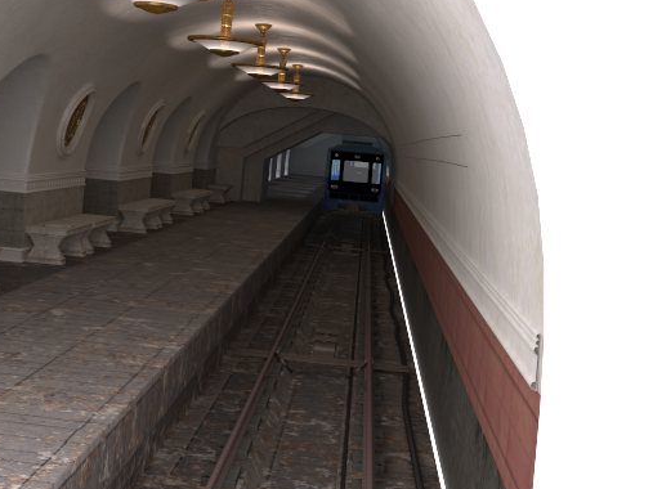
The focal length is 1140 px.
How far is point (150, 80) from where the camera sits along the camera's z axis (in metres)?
20.9

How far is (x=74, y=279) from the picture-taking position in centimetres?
1461

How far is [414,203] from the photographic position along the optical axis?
19.3 metres

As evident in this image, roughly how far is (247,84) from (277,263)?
10410 millimetres

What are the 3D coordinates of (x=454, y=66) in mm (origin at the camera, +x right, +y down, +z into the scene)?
(817, -1143, 7315)

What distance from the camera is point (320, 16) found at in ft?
51.2

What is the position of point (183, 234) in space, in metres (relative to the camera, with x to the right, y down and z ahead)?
(-2.82, -0.19, 22.45)

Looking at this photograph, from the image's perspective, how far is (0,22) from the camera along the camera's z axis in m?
12.0

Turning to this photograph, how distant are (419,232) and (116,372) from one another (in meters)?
8.78

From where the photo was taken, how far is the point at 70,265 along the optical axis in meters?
16.0

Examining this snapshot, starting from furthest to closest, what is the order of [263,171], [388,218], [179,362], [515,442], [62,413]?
[388,218]
[263,171]
[179,362]
[62,413]
[515,442]

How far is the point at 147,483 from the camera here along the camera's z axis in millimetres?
9955

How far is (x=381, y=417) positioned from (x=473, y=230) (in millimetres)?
4671

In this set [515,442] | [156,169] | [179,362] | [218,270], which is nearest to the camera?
[515,442]

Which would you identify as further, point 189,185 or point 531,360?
point 189,185

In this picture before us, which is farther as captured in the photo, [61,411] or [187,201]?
[187,201]

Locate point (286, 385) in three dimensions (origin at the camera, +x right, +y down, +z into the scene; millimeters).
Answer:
(-518, 1797, 14828)

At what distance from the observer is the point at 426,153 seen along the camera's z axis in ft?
47.7

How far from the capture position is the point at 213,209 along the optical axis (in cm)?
3100

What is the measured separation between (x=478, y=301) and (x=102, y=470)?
2824 mm

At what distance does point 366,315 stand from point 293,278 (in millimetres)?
5509

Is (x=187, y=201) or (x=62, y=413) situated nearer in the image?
(x=62, y=413)

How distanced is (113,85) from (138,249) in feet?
9.07
